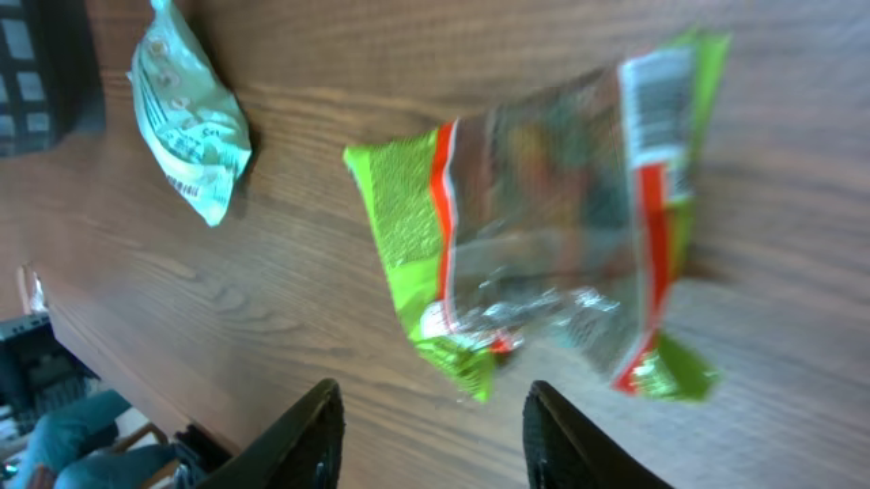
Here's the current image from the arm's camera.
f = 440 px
Prompt: Estimate the camera-relative 3D coordinates of the small printed code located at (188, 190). Units: millimetres. Axes: x right, y down, z forward.
Response: (-157, -33, 284)

Prompt: Locate the packet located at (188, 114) relative to the gripper fingertips. Express the answer as x, y, z in millimetres on the camera axes x right, y down, z forward.
Response: (-145, -111, 167)

